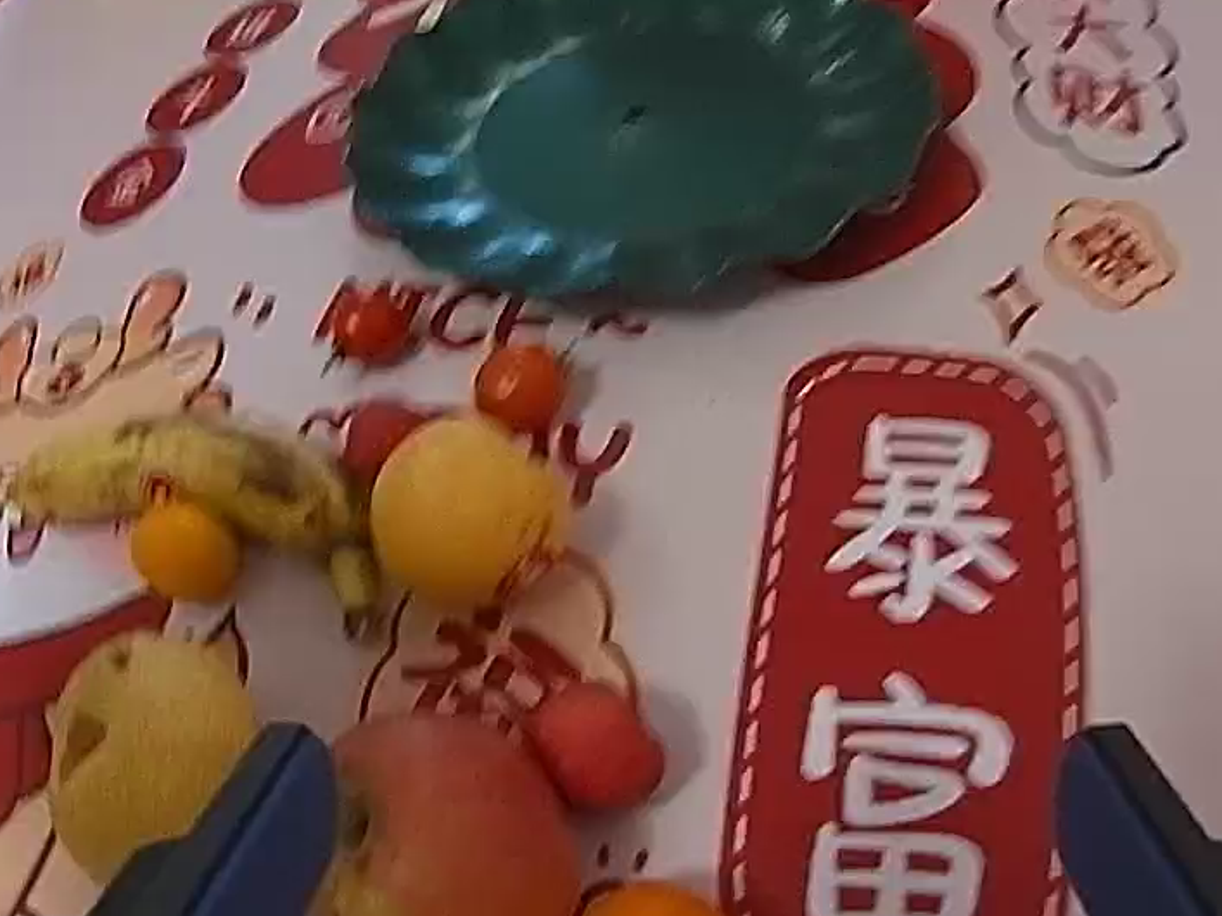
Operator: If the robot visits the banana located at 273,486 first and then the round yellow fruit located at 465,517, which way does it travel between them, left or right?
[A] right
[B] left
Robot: [A] right
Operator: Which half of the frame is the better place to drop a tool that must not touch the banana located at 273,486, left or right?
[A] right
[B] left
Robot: [A] right
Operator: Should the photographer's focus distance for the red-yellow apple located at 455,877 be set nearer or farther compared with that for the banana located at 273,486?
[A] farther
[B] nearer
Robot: [B] nearer
